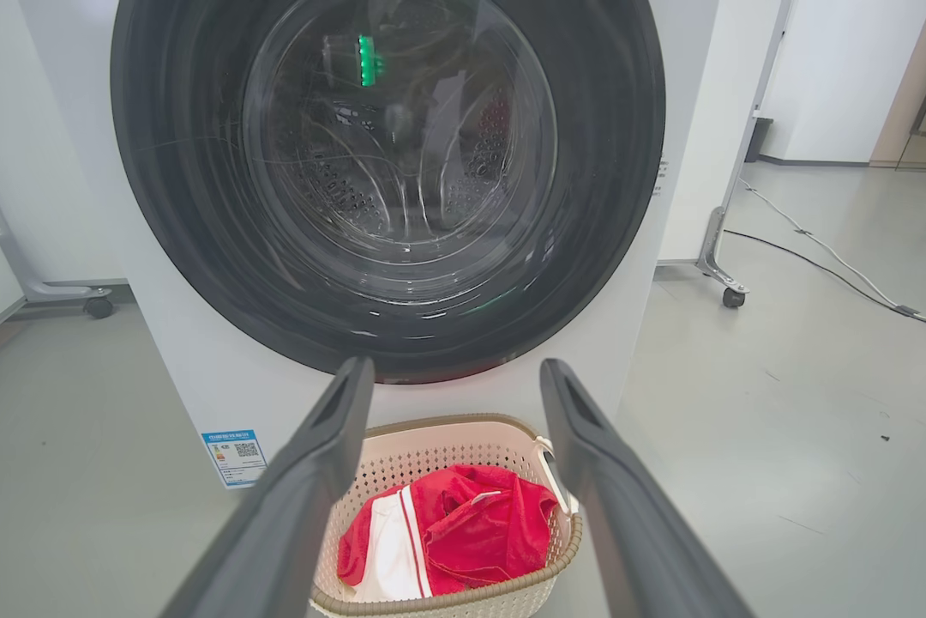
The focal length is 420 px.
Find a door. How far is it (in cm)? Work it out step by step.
Location: (171, 214)
Edge pixels: (134, 192), (650, 192)
Apparent span = 650 - 134 = 516 px
Real span ≈ 45.6 cm
Distance = focal length · real span / apparent span = 420 · 45.6 / 516 = 37.1 cm
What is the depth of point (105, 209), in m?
0.378
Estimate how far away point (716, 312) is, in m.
1.088
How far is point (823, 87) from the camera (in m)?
2.693
